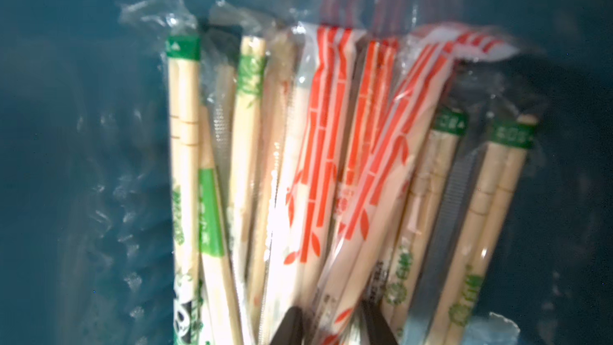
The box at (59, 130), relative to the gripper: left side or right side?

left

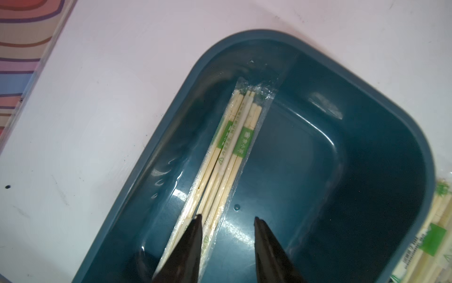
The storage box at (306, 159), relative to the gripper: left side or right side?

right

